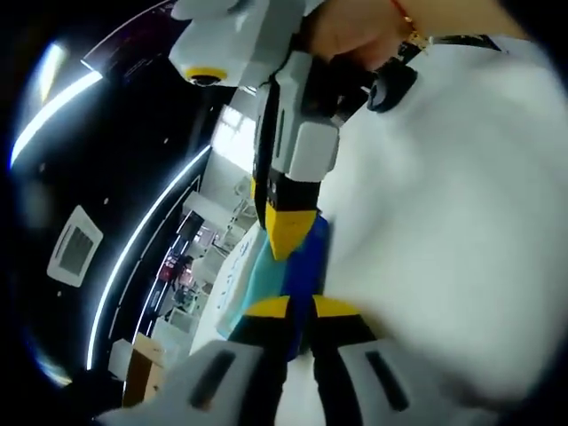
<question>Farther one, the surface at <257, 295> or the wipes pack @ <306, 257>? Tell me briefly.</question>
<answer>I think the wipes pack @ <306, 257>.</answer>
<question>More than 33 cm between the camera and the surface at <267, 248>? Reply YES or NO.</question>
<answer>NO</answer>
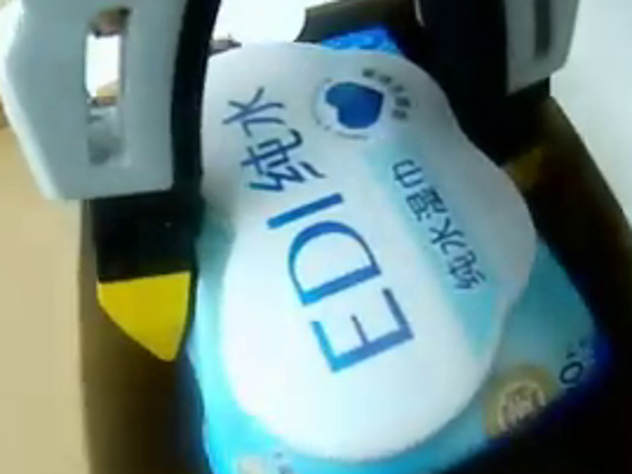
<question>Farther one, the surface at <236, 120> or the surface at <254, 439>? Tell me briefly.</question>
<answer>I think the surface at <236, 120>.</answer>
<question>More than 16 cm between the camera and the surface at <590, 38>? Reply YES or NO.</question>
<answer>YES</answer>
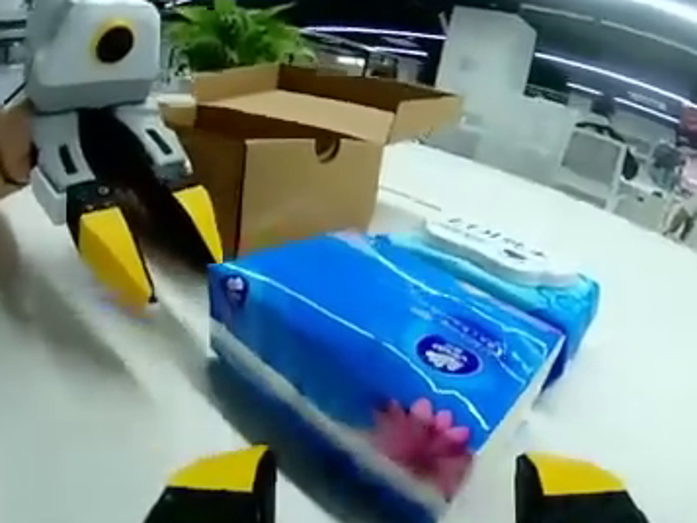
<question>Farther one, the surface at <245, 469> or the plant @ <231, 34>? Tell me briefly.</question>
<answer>I think the plant @ <231, 34>.</answer>
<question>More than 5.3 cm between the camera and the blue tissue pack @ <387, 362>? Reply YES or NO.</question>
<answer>YES</answer>
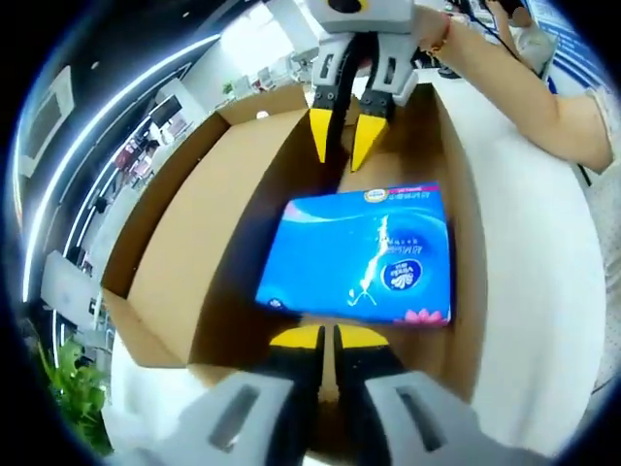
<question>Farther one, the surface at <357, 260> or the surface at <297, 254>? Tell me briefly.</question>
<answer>I think the surface at <297, 254>.</answer>
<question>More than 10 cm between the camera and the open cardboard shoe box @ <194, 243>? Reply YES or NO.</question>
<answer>YES</answer>
